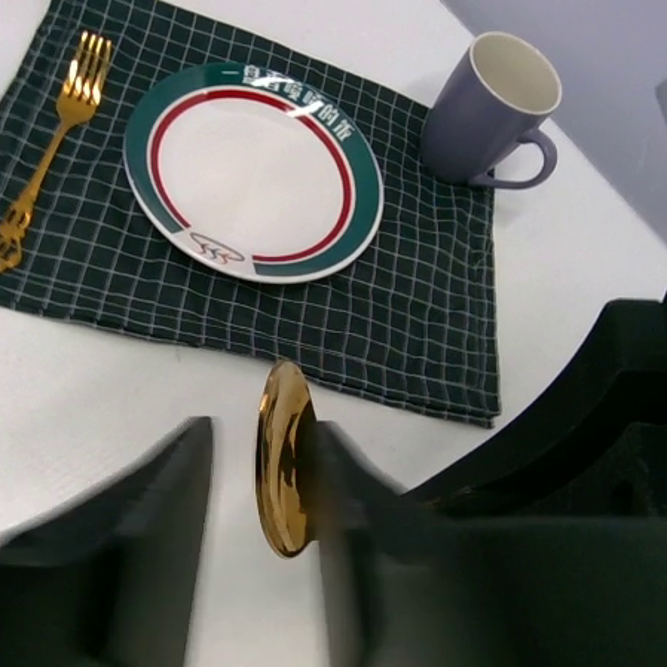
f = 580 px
(1) Imagine arms parked at each side of the frame. Which arm, left or right, would need to stretch less to reach the grey mug?
Solution: right
(2) Which side of the frame, right or left, holds the grey mug?
Solution: right
